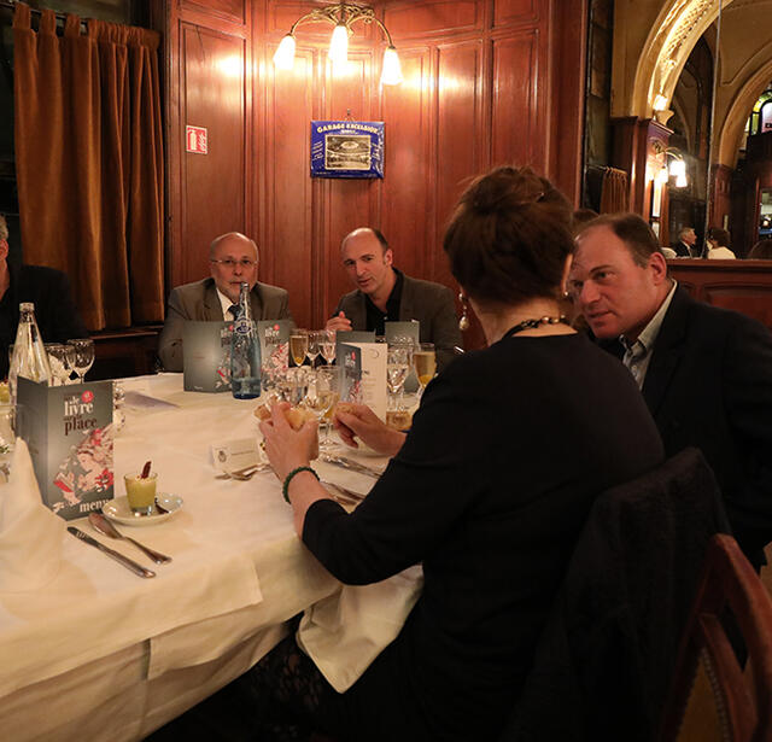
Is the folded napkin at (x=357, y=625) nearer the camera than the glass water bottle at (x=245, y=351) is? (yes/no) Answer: Yes.
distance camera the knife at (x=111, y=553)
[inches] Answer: 67.6 in.
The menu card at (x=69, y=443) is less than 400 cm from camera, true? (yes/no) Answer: Yes.
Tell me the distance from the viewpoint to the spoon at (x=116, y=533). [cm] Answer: 179.1 cm.
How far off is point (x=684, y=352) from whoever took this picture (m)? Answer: 2.250 m.
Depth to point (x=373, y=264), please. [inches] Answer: 154.2 in.
